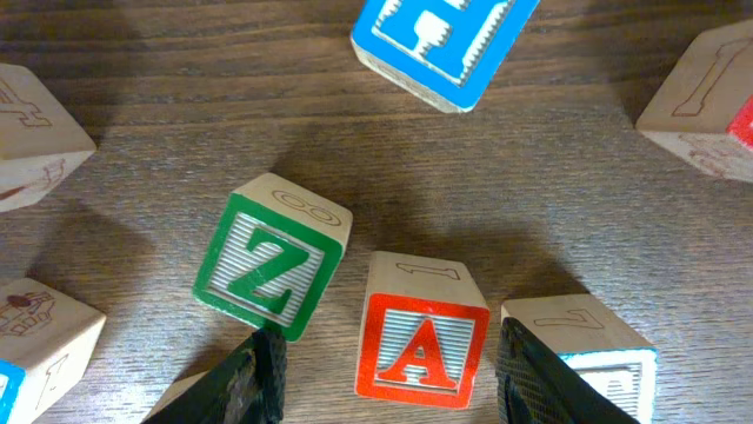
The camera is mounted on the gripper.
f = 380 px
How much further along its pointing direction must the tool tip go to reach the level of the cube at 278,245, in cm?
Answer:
0.8
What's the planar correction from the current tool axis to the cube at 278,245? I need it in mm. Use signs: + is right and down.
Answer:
[-23, -25]
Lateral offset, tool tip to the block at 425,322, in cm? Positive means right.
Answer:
+1.3
